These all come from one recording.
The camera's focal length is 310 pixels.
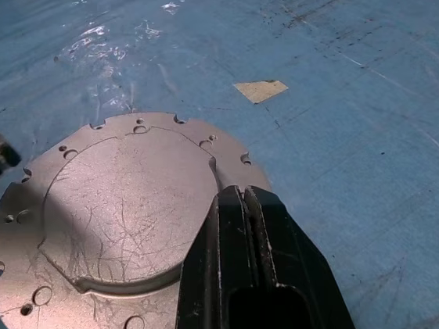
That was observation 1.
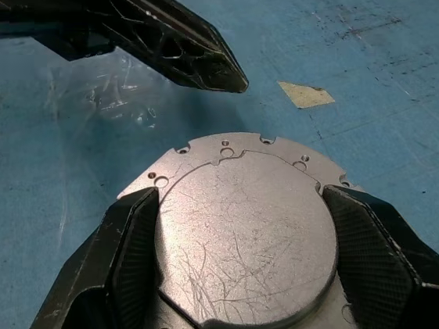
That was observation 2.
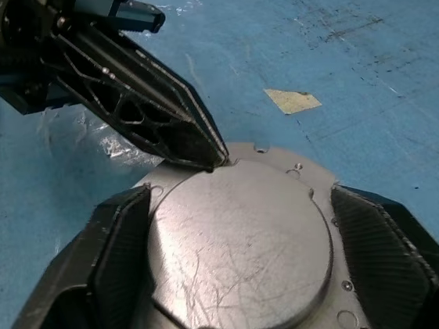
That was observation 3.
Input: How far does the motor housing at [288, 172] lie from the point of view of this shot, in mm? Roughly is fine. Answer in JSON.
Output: {"estimate_mm": 112}
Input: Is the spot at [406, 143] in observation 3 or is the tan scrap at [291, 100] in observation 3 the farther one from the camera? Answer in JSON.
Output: {"estimate": "tan scrap at [291, 100] in observation 3"}
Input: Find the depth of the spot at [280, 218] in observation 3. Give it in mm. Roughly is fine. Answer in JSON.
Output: {"estimate_mm": 93}
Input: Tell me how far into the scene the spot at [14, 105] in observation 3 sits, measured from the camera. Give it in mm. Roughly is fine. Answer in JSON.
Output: {"estimate_mm": 115}
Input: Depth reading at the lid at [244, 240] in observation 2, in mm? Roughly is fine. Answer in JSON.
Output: {"estimate_mm": 88}
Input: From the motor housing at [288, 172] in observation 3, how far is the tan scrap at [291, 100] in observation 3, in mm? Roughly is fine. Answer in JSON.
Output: {"estimate_mm": 94}
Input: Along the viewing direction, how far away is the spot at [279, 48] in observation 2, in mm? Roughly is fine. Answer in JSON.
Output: {"estimate_mm": 223}
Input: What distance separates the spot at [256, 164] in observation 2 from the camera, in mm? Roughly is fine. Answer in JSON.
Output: {"estimate_mm": 107}
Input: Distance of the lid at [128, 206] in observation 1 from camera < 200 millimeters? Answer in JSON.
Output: {"estimate": true}
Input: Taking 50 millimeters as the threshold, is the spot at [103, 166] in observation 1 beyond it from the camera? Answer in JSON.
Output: {"estimate": true}
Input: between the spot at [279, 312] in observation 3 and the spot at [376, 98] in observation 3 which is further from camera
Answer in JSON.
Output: {"estimate": "spot at [376, 98] in observation 3"}
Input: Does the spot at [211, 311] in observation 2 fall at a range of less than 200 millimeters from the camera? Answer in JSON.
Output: {"estimate": true}
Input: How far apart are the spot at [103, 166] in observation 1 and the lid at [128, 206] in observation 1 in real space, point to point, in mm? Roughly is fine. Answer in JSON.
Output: {"estimate_mm": 23}
